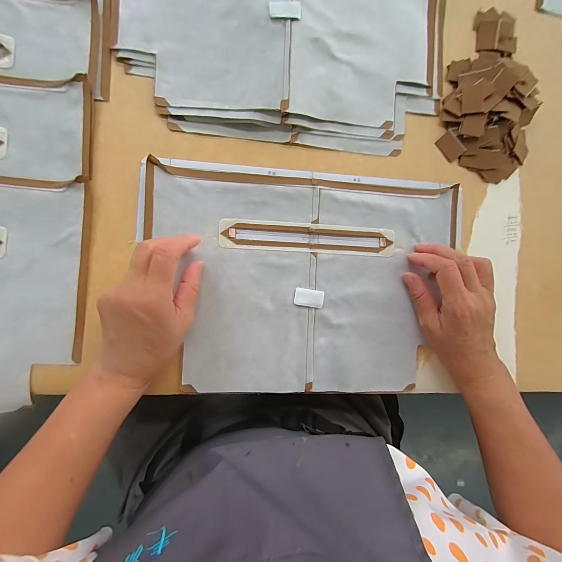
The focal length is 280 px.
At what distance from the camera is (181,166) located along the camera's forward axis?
0.990 ft

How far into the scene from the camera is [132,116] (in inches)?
11.79

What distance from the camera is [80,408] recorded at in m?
0.241

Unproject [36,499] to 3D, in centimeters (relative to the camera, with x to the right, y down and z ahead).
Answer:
(-18.3, 16.3, 21.2)

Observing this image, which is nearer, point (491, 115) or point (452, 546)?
point (452, 546)

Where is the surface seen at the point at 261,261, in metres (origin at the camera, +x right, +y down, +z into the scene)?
(-0.021, -0.022, 0.313)

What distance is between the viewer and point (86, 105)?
11.40 inches

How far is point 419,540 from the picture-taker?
0.603ft

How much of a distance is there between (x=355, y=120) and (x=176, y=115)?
0.645 feet

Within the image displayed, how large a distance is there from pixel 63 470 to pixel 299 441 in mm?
190

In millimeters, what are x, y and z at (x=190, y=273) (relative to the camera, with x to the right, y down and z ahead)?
(-92, -8, 291)

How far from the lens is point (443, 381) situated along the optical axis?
0.331 meters

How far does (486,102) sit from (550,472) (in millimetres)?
393

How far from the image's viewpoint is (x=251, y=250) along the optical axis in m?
0.312

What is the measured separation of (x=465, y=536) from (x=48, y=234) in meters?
0.437

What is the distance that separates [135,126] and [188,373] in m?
0.268

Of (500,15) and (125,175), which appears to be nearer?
(125,175)

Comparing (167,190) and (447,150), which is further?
(447,150)

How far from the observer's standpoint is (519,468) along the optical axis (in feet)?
0.924

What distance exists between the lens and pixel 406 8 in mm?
314

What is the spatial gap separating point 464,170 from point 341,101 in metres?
0.169

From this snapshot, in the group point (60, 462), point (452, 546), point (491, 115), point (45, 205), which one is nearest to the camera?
point (452, 546)

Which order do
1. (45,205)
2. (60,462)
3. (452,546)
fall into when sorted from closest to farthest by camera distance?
1. (452,546)
2. (60,462)
3. (45,205)
